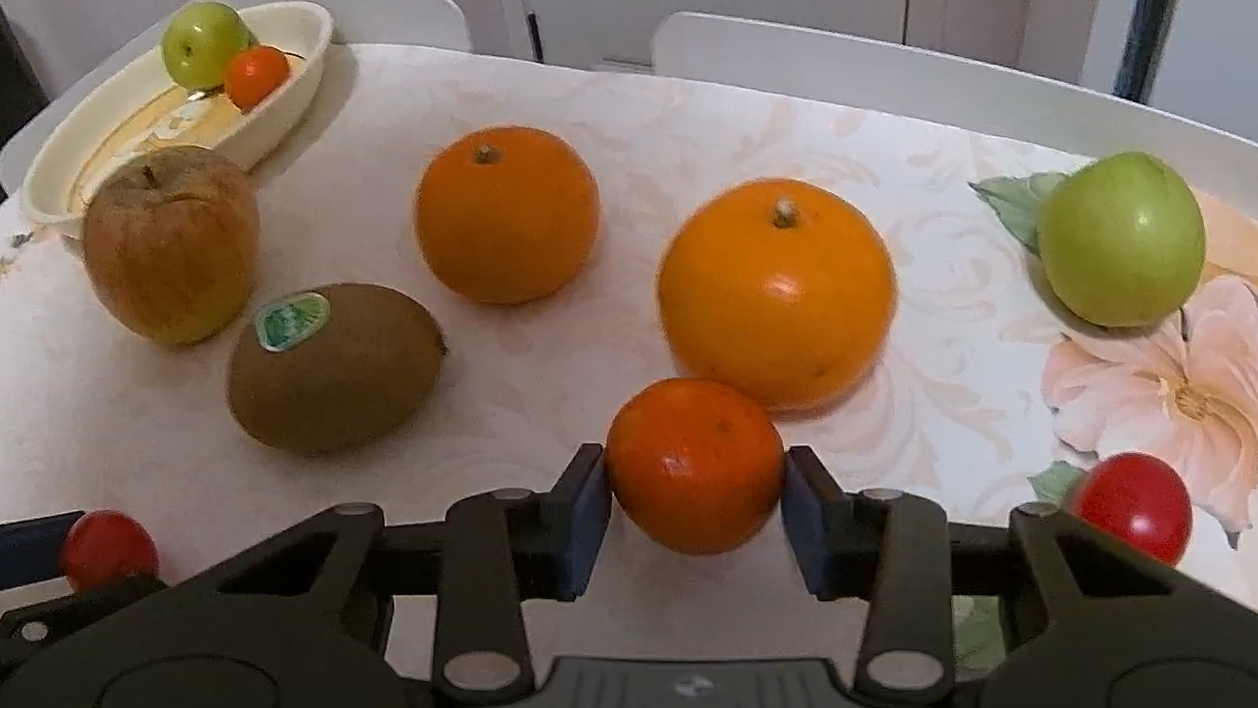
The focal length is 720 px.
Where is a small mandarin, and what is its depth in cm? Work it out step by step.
Location: (694, 465)
Edge pixels: (682, 554), (704, 379)
Apparent span = √((704 − 682)² + (554 − 379)²) = 176 px
Actual span ≈ 3.4 cm
Distance = focal length × actual span ÷ apparent span = 720 × 3.4 ÷ 176 = 13.9 cm
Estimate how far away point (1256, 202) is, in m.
0.207
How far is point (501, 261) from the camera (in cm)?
19.9
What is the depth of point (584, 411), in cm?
19.0
